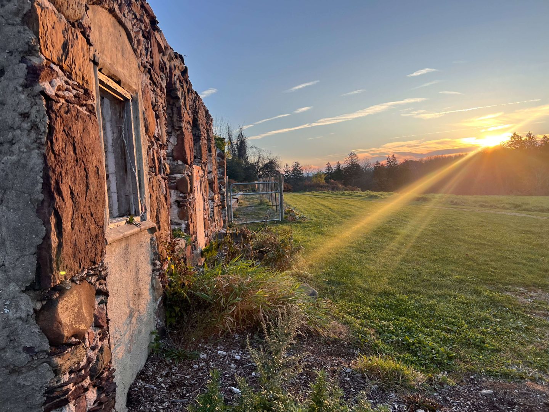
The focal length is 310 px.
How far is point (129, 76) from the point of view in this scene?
8.39 ft

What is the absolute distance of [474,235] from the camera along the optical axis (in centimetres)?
897

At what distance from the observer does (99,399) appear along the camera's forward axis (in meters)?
1.73

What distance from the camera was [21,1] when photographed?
125 cm

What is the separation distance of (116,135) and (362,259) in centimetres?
544

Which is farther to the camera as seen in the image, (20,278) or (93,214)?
(93,214)

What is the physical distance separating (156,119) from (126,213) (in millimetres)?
1248

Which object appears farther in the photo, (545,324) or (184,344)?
(545,324)

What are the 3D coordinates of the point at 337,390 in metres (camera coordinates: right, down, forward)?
(0.35, 1.02, 1.71)

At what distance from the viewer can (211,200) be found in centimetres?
707

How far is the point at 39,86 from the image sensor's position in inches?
50.4

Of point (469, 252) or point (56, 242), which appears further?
point (469, 252)

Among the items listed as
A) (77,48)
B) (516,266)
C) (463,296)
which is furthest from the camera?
(516,266)

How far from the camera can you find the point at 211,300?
3.23 m

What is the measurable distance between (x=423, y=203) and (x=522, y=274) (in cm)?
1265

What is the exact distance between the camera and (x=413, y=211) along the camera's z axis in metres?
14.2

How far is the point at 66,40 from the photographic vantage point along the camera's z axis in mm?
1475

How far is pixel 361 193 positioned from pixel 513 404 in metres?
22.9

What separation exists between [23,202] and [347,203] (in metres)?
17.8

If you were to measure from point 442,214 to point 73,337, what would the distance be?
14023 millimetres

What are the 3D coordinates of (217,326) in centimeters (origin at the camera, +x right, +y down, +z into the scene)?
(-57, 120, 307)

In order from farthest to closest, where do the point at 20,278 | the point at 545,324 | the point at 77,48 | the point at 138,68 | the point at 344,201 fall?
the point at 344,201 > the point at 545,324 > the point at 138,68 > the point at 77,48 > the point at 20,278

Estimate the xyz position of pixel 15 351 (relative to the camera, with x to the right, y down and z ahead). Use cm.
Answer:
(-108, 61, 129)
